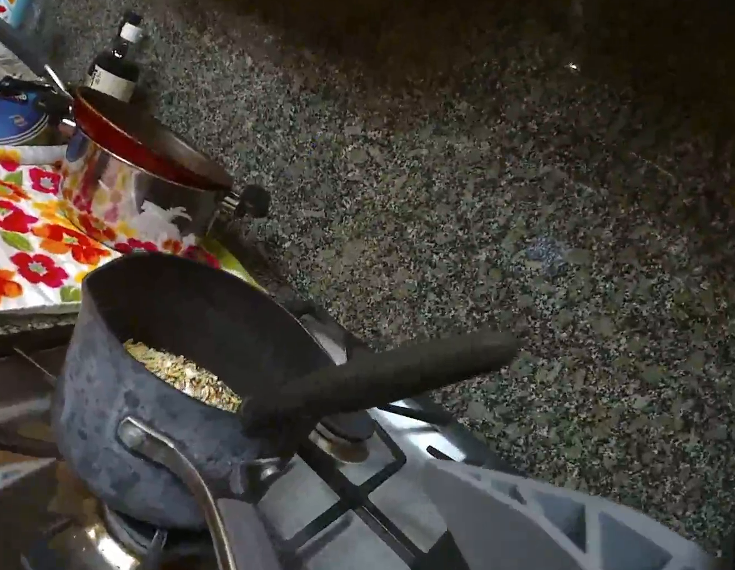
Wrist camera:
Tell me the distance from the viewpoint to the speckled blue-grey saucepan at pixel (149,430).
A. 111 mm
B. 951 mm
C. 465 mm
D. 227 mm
D
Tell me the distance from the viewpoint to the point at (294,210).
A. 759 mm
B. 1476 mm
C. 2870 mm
A
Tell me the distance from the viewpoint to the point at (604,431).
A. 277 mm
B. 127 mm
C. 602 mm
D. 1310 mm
C
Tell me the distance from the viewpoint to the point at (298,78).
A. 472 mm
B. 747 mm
B
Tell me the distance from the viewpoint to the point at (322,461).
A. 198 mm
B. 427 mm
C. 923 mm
B
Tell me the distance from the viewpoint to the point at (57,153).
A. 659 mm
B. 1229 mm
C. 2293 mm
A
